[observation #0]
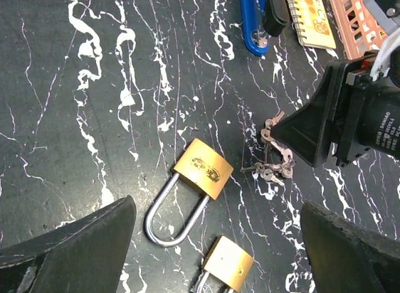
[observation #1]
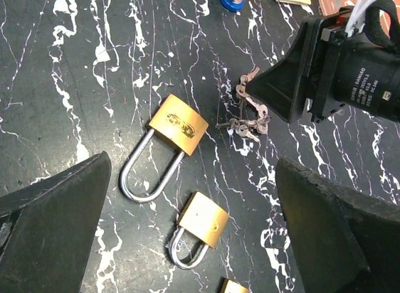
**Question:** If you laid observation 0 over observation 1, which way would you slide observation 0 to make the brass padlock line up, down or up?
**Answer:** up

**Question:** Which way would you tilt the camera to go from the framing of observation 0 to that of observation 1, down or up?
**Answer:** down

